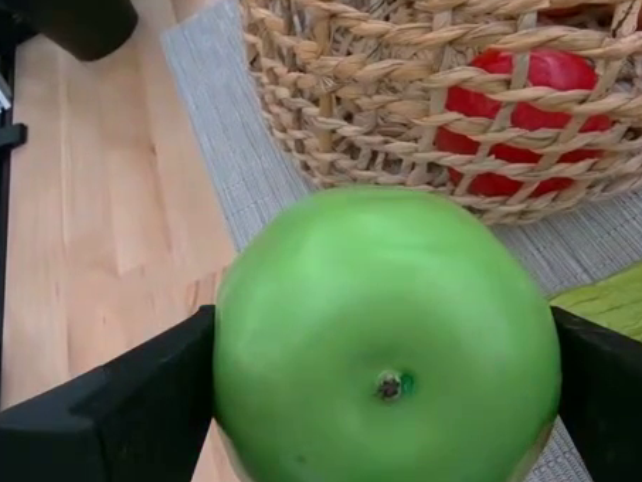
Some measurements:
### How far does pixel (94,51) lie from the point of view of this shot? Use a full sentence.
Seen from the camera, pixel (94,51) lies at a depth of 18.5 inches.

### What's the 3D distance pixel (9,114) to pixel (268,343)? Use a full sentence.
Pixel (268,343) lies at a distance from pixel (9,114) of about 21.0 inches.

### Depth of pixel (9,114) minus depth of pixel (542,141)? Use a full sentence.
The offset in depth of pixel (9,114) relative to pixel (542,141) is 12.8 inches.

